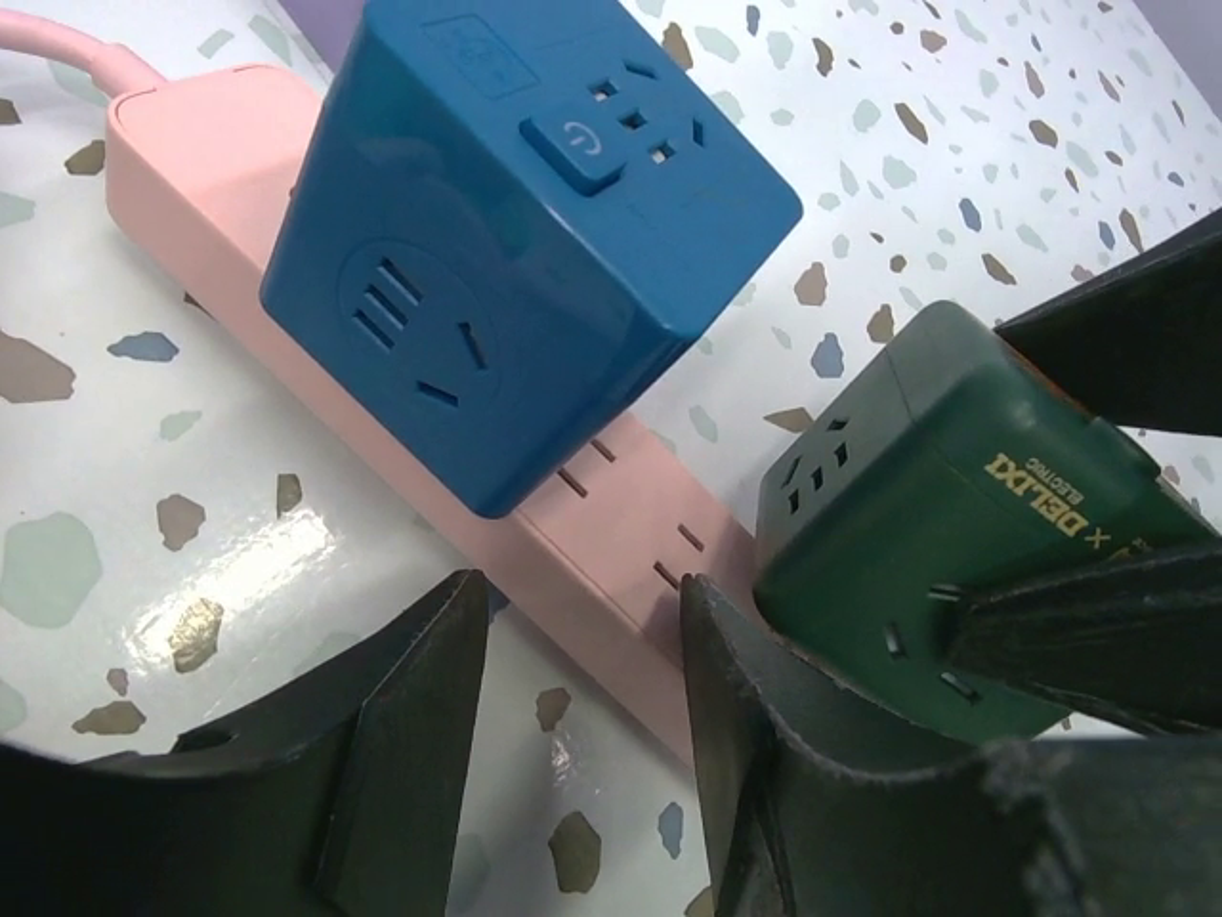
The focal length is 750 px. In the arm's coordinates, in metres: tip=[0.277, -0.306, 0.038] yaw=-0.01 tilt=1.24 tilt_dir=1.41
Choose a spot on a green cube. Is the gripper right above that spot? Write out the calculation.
Green cube: pixel (955, 553)
Going straight down, the gripper lands at: (582, 587)
Offset right in the image ≈ 0.039 m
Offset up in the image ≈ -0.003 m
Image right, in the arm's axes = (cos(yaw), sin(yaw)) = (cos(-0.01), sin(-0.01)) = (1.000, -0.010)
Image up, in the arm's axes = (-sin(yaw), cos(yaw)) = (0.010, 1.000)
Move = offset right · image right + offset up · image up = 0.039 · (1.000, -0.010) + (-0.003) · (0.010, 1.000) = (0.039, -0.003) m
Goal = tip + move = (0.277, -0.306) + (0.039, -0.003) = (0.316, -0.309) m
Length of the move = √(0.039² + (-0.003)²) = 0.039 m
Lined up (within 0.02 m)? 0.039 ≥ 0.02, so no
